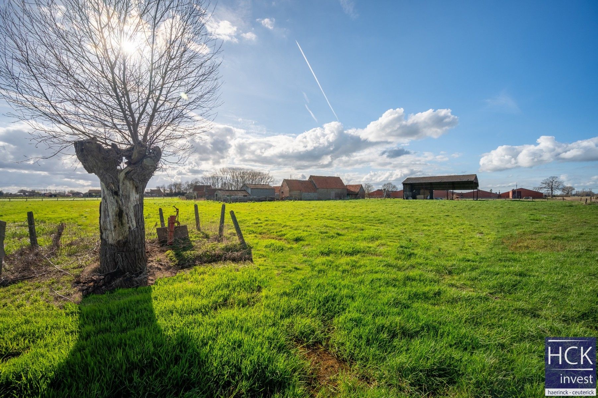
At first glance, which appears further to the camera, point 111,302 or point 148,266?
point 148,266

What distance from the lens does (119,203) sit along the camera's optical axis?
5.26 m

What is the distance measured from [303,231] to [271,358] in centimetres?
816

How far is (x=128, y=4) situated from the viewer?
18.5 ft

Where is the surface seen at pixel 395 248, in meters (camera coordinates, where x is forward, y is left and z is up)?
(7.91, -3.45, -1.79)

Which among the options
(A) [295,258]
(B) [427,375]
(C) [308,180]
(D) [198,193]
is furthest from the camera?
(D) [198,193]

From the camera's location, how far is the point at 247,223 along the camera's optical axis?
13.4 metres

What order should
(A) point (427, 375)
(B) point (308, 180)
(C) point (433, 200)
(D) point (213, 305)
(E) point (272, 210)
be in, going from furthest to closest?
1. (B) point (308, 180)
2. (C) point (433, 200)
3. (E) point (272, 210)
4. (D) point (213, 305)
5. (A) point (427, 375)

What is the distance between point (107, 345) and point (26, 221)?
748 inches

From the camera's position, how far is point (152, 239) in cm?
802

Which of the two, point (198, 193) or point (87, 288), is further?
point (198, 193)

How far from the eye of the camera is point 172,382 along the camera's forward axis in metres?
2.18

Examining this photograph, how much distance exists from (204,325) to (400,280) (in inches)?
172

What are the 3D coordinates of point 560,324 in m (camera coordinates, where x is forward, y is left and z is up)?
(3.60, -4.27, -2.05)

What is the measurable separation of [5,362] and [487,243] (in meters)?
12.7

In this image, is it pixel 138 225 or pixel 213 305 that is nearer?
pixel 213 305

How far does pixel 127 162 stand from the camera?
561 centimetres

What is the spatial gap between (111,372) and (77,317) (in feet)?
6.07

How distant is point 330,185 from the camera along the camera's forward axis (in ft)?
188

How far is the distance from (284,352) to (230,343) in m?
0.69

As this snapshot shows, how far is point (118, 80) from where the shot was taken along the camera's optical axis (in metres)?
5.84

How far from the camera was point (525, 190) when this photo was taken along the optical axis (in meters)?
67.4

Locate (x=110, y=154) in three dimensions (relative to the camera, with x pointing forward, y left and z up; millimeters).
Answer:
(5328, 4557, 1079)
